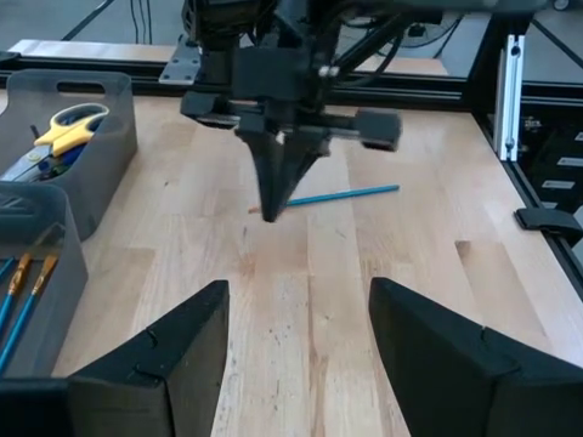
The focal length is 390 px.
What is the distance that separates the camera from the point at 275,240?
1.222 feet

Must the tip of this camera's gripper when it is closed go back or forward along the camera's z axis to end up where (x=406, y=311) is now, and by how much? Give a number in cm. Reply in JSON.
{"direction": "back", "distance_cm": 2.5}

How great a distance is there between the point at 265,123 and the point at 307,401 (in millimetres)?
203

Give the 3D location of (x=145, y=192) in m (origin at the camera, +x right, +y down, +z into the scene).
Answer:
(-0.156, -0.028, 0.407)

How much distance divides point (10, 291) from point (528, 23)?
0.617 metres

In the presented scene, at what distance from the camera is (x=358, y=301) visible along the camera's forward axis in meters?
0.330

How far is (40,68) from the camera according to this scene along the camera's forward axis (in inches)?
22.43

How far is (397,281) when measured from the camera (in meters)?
0.349

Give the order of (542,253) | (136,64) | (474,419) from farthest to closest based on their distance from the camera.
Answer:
(136,64), (542,253), (474,419)

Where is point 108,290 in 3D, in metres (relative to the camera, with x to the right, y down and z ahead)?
(-0.154, 0.061, 0.318)

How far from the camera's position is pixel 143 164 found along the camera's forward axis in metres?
0.440

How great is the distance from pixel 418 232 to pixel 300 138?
6.46 inches

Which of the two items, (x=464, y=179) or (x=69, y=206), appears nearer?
(x=69, y=206)

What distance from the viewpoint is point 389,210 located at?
41.3 centimetres

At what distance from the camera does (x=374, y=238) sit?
1.257ft

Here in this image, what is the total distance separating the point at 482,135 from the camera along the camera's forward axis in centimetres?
52.8

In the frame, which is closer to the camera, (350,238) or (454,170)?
(350,238)

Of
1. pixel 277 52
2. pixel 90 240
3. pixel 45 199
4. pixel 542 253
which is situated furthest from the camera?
pixel 542 253

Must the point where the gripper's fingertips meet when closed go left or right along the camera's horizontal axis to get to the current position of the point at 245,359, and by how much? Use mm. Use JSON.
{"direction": "left", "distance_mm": 35}

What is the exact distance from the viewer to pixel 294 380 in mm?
279

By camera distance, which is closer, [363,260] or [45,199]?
[45,199]

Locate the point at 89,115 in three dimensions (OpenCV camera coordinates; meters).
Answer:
(-0.222, -0.113, 0.415)

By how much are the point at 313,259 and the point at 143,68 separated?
1.333 ft

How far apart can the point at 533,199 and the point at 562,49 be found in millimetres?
3073

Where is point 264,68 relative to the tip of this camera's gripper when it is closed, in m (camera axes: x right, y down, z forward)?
(-0.020, -0.118, 0.148)

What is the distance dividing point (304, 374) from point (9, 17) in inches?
154.25

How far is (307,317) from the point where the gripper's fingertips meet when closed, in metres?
0.215
